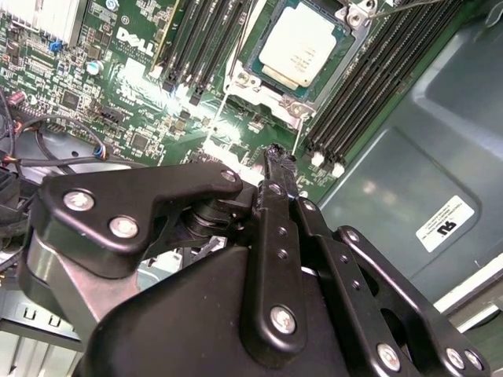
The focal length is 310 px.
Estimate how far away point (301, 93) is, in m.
0.228
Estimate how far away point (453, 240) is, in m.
0.152
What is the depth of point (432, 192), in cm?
17.6
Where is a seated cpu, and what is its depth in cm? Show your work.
Pixel: (299, 43)
Edges: (271, 30), (325, 63)
Size in the image = √((325 - 271)² + (63 - 30)²) = 63 px
Actual size ≈ 4.3 cm
Depth = focal length · actual size / size in the image = 310 · 4.3 / 63 = 21.2 cm
